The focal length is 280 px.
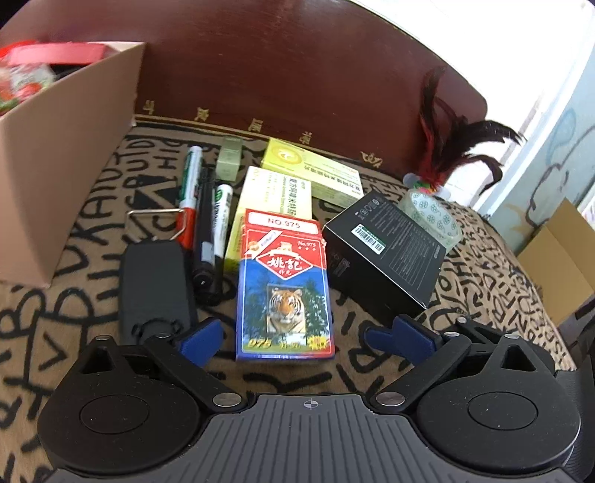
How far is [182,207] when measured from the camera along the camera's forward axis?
0.206 meters

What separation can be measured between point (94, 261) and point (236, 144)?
19.1 cm

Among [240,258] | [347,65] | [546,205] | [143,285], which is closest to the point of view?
[143,285]

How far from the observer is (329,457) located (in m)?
0.042

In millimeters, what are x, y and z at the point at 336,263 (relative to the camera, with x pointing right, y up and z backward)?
(21, -7, -215)

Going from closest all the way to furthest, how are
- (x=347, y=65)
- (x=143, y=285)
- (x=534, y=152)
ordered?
(x=143, y=285) → (x=347, y=65) → (x=534, y=152)

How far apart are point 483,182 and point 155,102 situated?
0.687 metres

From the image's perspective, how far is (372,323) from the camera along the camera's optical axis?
215 mm

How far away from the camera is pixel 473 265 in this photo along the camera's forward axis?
357 millimetres

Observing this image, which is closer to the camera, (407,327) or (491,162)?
(407,327)

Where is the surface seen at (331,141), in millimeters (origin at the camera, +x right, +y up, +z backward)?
(33, 165, -384)

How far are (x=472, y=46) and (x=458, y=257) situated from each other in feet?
1.246

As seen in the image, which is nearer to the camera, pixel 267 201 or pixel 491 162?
pixel 267 201

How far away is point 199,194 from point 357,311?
0.542ft

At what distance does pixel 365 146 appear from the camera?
15.94 inches

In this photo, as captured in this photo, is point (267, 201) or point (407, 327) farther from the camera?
point (267, 201)

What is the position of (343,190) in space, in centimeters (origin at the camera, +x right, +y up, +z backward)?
(3.6, 6.7, -28.8)

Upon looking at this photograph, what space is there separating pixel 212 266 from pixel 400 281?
130 mm

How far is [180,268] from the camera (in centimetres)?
15.9

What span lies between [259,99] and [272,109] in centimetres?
2.2

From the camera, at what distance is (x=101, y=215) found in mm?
176

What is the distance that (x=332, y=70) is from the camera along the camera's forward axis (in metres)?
0.304

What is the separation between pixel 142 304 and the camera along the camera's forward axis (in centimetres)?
13.3
